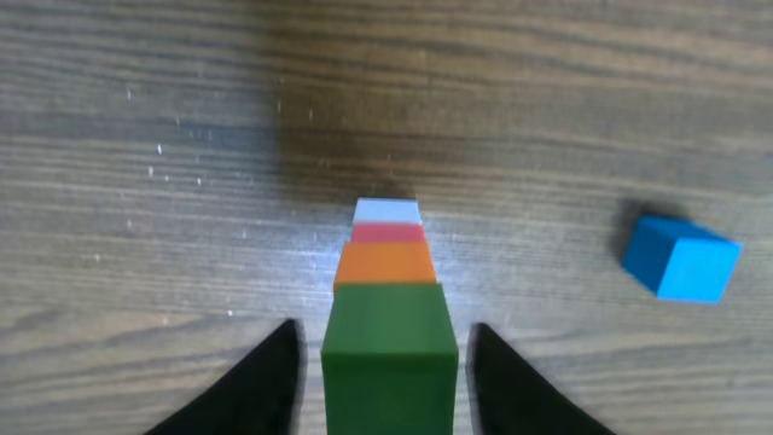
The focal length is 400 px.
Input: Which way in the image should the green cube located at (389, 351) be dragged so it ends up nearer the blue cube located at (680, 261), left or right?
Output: right
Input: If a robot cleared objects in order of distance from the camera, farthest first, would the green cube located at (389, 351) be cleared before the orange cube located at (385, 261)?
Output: no
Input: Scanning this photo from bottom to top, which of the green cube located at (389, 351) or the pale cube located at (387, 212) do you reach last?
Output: the pale cube
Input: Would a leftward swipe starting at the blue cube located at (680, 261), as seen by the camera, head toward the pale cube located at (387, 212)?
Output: yes
